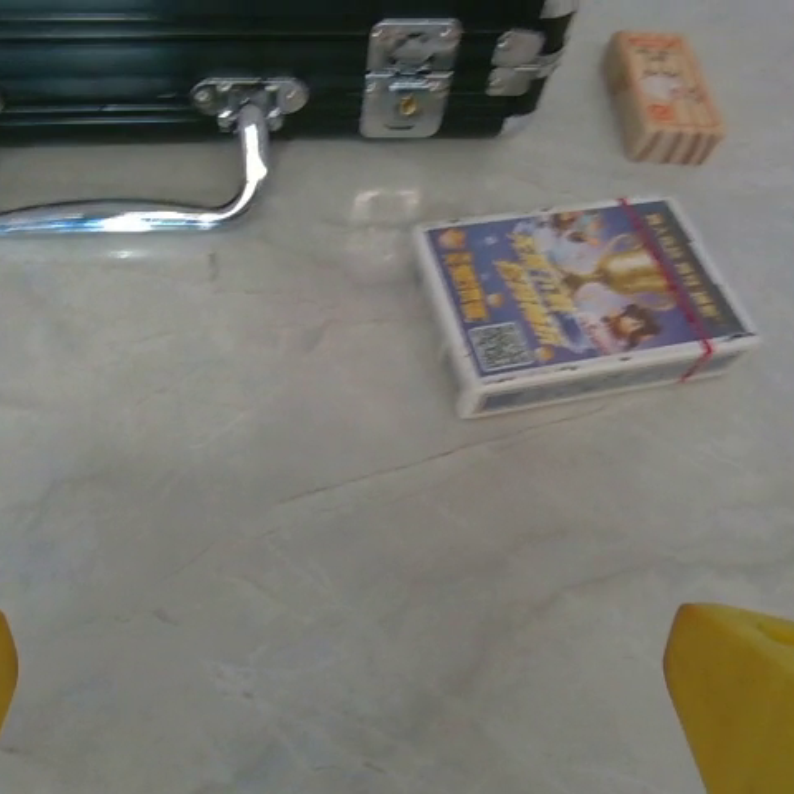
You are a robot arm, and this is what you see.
Please say distance from gripper finger tip until the case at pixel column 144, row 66. Answer in cm. -> 17.9 cm
Is the card pack on the gripper's line, within 5 cm? -> no
Is the card pack still farther away than 20 cm along the line the tool tip is pointing? -> no
